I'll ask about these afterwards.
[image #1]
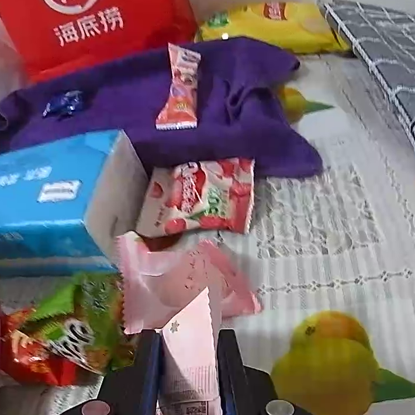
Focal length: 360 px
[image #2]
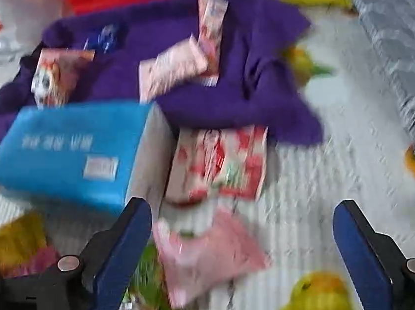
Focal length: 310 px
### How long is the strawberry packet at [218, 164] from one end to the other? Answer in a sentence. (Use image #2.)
The overall length of the strawberry packet at [218, 164] works out to 7.5 cm.

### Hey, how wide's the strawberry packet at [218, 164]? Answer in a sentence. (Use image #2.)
Width-wise, the strawberry packet at [218, 164] comes in at 5.3 cm.

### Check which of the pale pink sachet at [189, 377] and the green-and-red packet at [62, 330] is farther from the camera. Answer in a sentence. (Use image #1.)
Comparing how far the pale pink sachet at [189, 377] and the green-and-red packet at [62, 330] are from the camera, the farther is the green-and-red packet.

